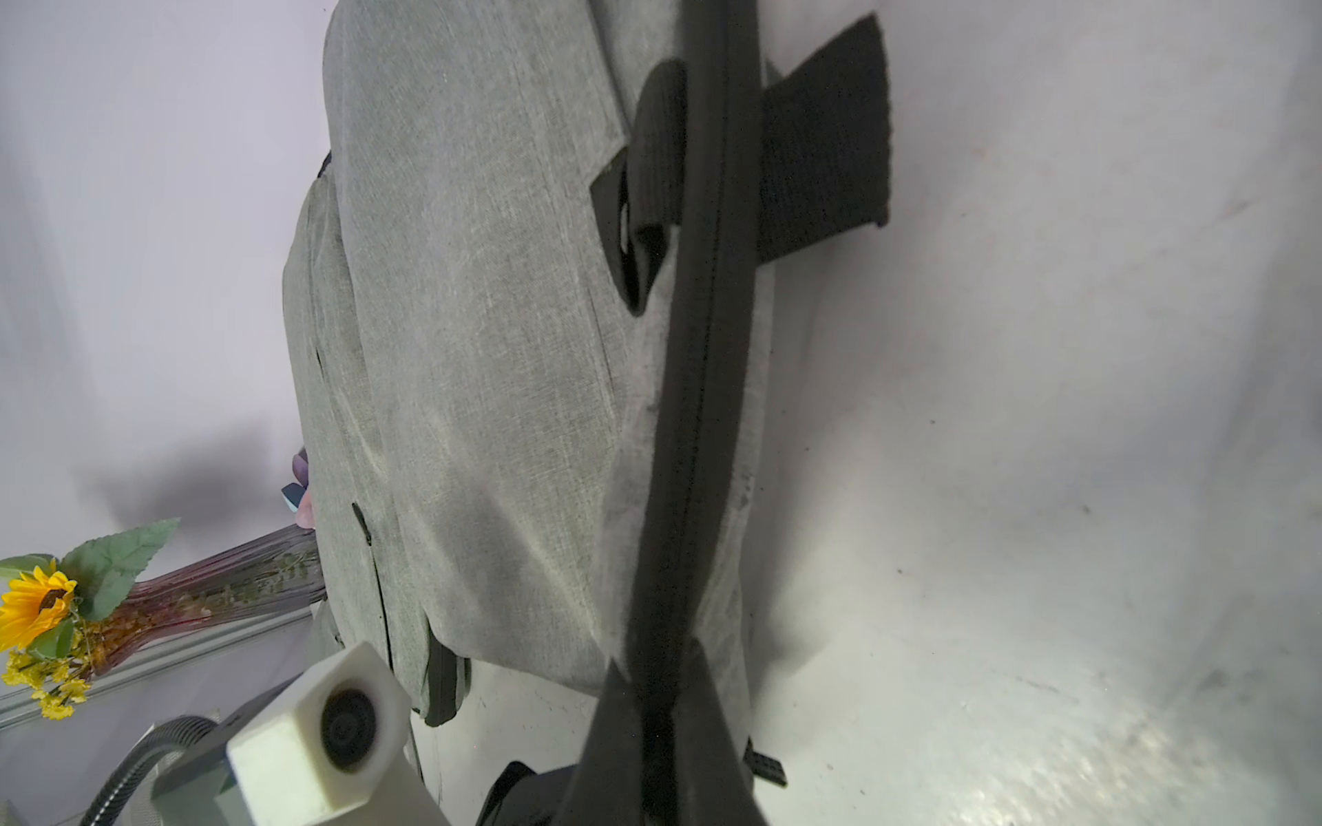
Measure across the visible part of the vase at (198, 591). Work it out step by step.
Real span ≈ 7.4 cm
Endpoints: (189, 565), (212, 626)
Span in pixels = √((212 - 189)² + (626 - 565)²) = 65 px
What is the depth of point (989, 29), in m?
0.097
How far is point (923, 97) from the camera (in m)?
0.107
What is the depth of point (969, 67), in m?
0.100
